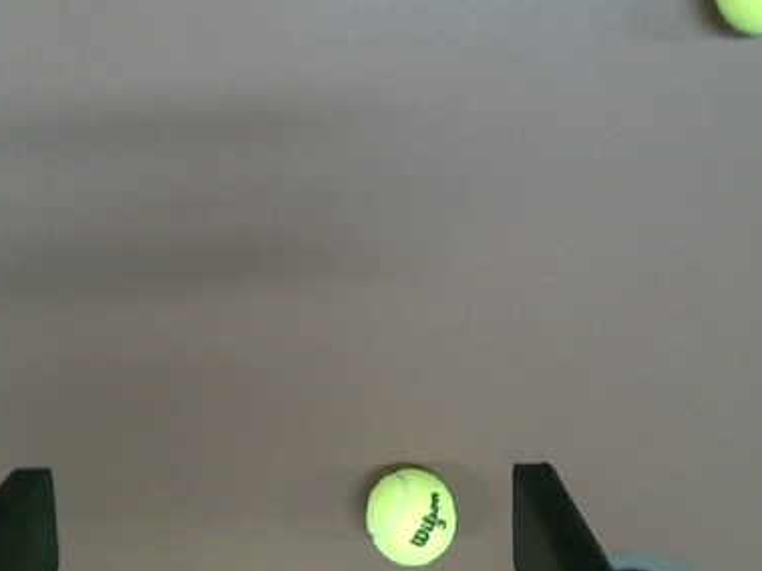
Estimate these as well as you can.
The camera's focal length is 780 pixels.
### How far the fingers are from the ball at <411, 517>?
About 17.6 in

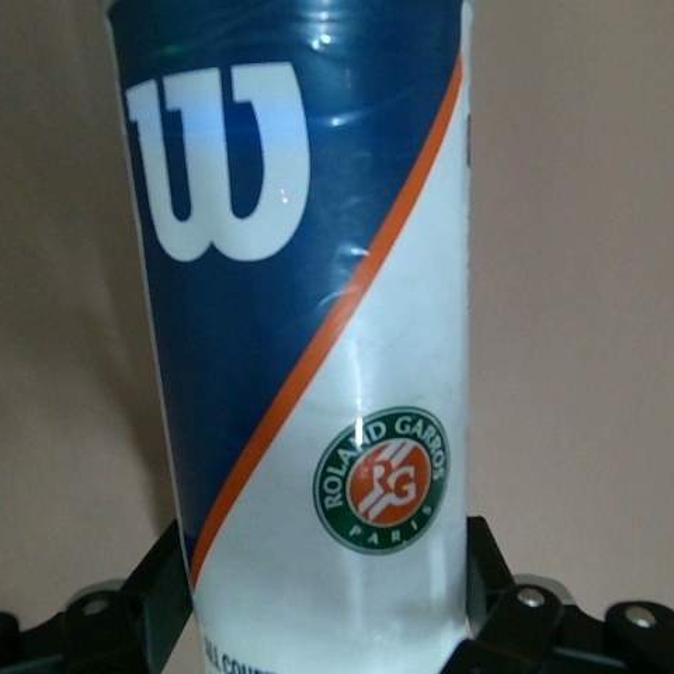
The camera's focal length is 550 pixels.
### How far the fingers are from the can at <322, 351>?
About 3.6 in

